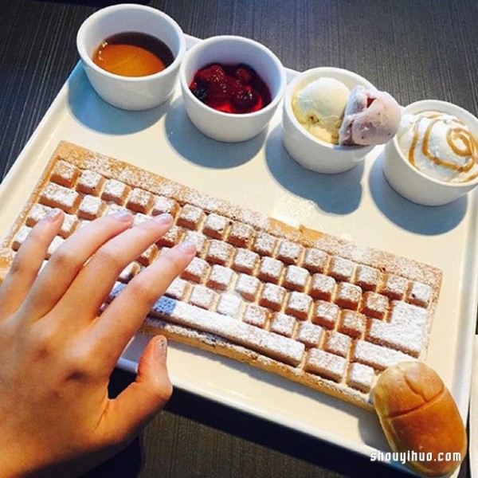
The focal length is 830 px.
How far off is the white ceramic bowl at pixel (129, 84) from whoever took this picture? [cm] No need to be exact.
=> ~61 centimeters
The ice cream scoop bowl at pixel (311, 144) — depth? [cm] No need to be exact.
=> ~60 centimeters
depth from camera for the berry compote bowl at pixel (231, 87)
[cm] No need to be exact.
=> ~62 centimeters
